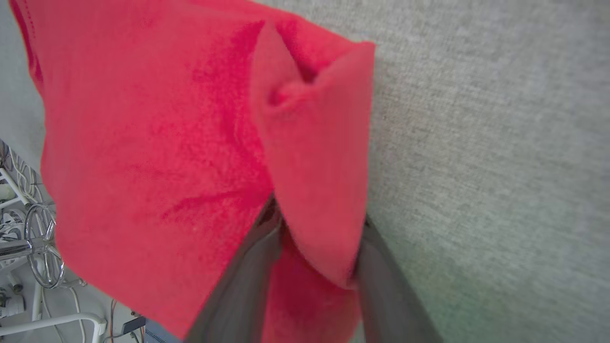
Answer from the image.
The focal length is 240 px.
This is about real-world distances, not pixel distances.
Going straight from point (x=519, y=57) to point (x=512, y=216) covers 4.2 cm.
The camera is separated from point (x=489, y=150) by 6.3 cm.
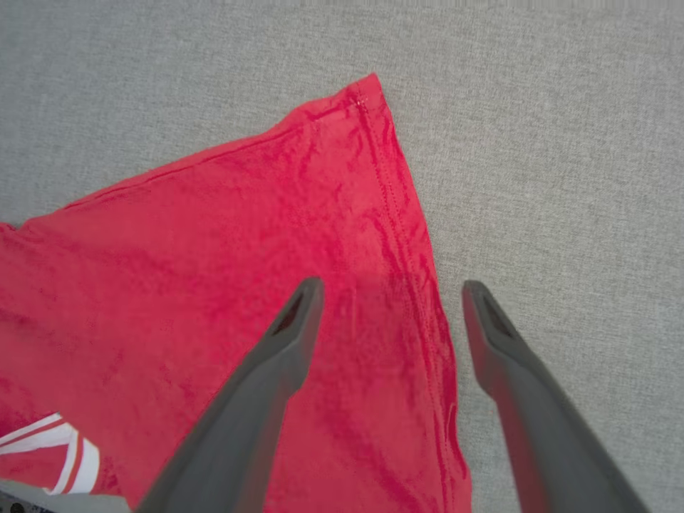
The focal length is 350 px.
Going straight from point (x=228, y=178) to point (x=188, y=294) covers 7.0 cm.
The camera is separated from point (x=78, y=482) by 20.7 cm.
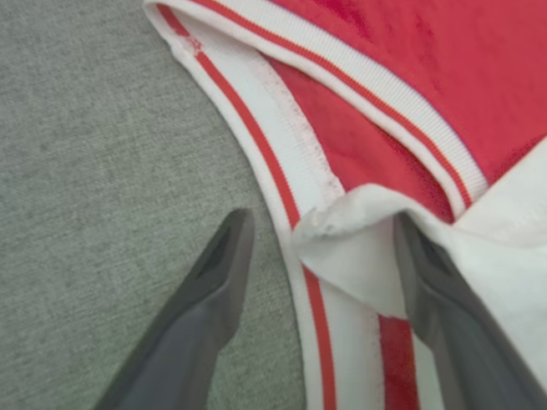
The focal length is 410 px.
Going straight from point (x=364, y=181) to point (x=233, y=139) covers 4.2 cm.
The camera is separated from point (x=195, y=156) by 12.4 cm.
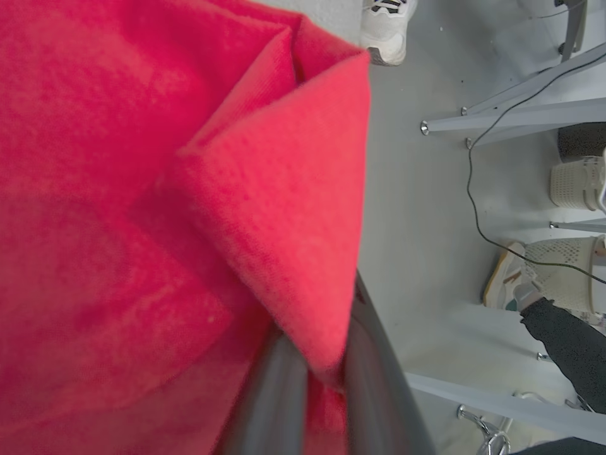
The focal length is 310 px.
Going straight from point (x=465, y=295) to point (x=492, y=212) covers 38.7 cm.
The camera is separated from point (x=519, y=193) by 142.9 cm.
